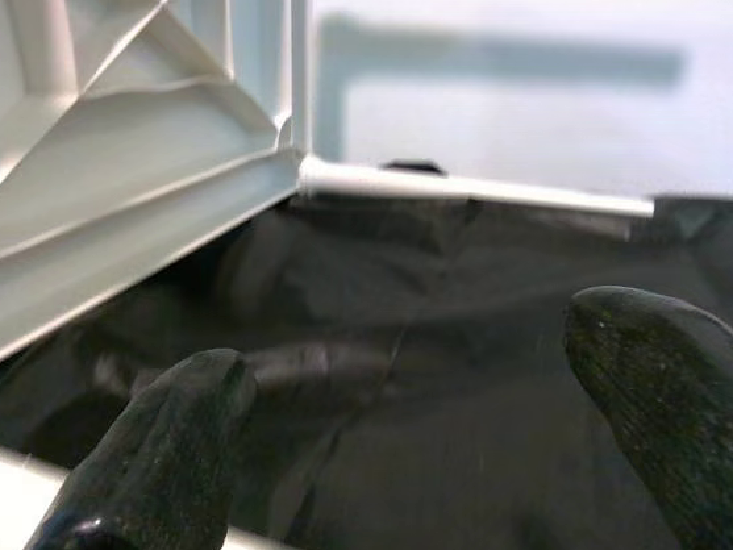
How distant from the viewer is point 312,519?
19.8 cm

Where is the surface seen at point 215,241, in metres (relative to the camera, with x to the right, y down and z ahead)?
(-0.120, -0.027, 0.420)

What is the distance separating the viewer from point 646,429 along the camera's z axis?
0.253 feet

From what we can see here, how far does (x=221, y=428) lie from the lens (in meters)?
0.080

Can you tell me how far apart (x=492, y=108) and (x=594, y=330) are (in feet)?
1.940

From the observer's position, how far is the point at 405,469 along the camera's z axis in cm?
23.1

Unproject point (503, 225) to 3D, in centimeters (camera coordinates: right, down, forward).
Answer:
(13.6, -4.9, 53.1)

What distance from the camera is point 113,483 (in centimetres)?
6.2

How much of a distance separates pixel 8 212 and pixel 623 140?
58.7 centimetres

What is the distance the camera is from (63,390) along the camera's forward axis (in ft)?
0.820

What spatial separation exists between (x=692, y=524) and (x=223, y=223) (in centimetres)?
38.8

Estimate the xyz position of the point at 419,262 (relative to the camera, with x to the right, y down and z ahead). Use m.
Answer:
(0.046, -0.011, 0.468)

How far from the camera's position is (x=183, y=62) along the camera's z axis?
33.6 cm

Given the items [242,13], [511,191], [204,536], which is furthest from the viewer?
[511,191]

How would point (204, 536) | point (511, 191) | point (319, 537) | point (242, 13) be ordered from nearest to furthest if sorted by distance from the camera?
point (204, 536), point (319, 537), point (242, 13), point (511, 191)

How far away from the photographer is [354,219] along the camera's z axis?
51.1cm

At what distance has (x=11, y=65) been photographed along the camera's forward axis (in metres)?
0.235

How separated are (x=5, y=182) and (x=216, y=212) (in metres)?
0.174

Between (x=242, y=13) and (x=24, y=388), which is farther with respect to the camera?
(x=242, y=13)

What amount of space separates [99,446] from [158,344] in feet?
0.818

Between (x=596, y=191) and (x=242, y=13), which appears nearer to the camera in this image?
(x=242, y=13)

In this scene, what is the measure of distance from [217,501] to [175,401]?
1.7 centimetres

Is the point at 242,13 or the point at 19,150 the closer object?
the point at 19,150
